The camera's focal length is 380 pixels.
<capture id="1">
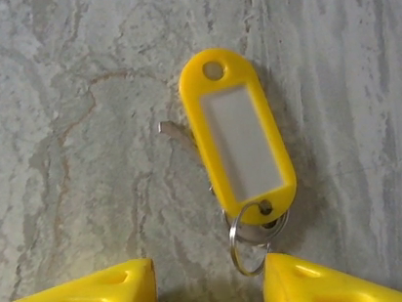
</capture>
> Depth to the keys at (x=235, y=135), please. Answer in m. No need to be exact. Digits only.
0.10
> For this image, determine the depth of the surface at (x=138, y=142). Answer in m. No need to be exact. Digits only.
0.10
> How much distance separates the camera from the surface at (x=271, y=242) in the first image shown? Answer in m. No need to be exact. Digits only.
0.10
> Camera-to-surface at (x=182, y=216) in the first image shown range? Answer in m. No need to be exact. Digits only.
0.10
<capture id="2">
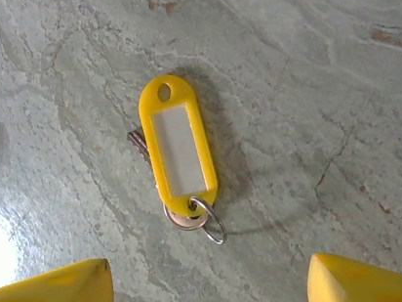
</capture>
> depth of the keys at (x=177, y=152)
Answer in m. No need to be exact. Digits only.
0.13
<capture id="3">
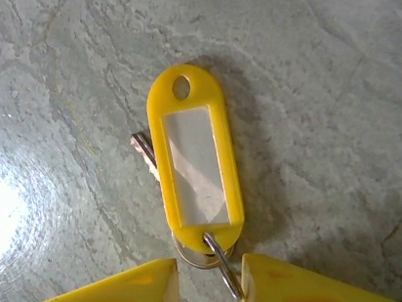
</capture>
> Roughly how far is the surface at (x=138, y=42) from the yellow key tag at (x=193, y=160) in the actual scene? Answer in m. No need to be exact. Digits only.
0.04
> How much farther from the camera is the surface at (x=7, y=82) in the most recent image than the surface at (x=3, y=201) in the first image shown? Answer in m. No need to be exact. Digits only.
0.04
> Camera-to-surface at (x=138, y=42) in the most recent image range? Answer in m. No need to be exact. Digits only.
0.10
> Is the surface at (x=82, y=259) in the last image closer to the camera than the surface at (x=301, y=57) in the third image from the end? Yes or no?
No.
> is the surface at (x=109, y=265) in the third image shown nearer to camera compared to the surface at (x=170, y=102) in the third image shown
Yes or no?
No.
